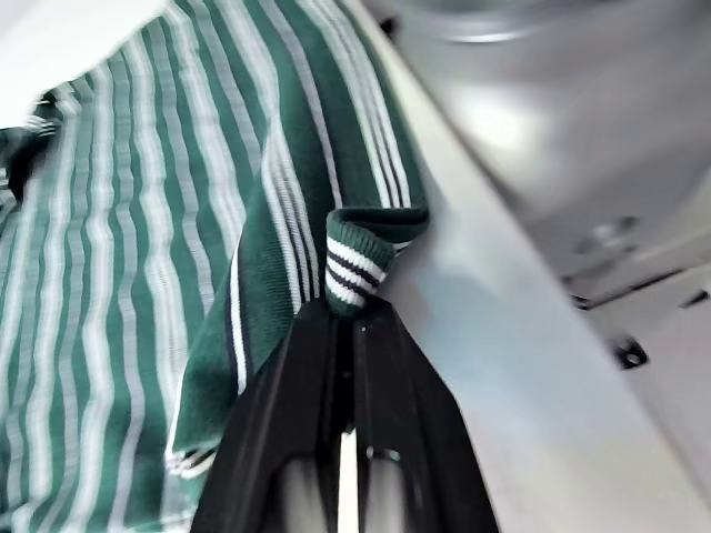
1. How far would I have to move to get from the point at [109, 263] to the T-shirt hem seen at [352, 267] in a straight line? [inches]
Roughly 5.8 inches in a straight line.
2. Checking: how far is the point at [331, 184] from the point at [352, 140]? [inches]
roughly 0.9 inches
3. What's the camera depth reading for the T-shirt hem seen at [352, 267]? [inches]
The camera is 3.1 inches from the T-shirt hem seen at [352, 267].
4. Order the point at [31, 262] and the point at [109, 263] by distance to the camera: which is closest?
The point at [109, 263] is nearer.
